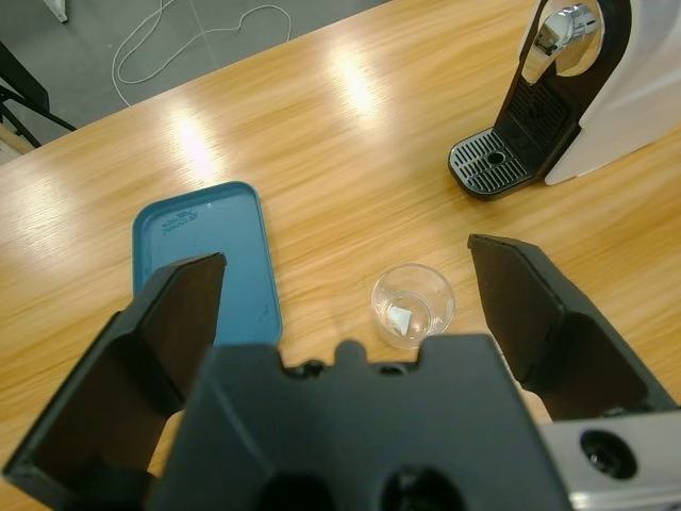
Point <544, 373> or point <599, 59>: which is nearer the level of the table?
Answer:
point <599, 59>
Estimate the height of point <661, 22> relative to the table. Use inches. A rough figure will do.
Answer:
around 8 inches
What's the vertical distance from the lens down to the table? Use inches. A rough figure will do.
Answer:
around 14 inches
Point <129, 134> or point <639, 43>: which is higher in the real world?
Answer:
point <639, 43>
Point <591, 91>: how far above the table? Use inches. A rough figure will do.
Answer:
around 6 inches
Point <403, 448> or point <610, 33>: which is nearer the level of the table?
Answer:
point <610, 33>
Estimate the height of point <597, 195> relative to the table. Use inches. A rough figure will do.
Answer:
around 0 inches
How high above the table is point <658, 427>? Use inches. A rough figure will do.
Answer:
around 12 inches
